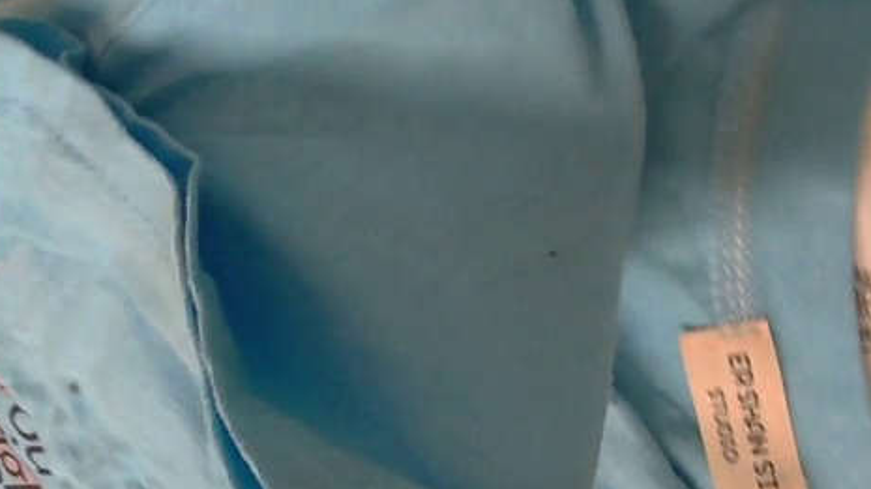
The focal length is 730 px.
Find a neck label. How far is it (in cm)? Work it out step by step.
Position in the image: (748, 422)
Opposite edges: (709, 456), (794, 436)
Apparent span = sqrt((794 - 709)^2 + (456 - 436)^2) = 87 px
Physical span ≈ 1.7 cm
Distance = focal length * physical span / apparent span = 730 * 1.7 / 87 = 14.3 cm
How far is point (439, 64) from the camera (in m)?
0.137
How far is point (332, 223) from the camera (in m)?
0.144
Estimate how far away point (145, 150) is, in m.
0.157
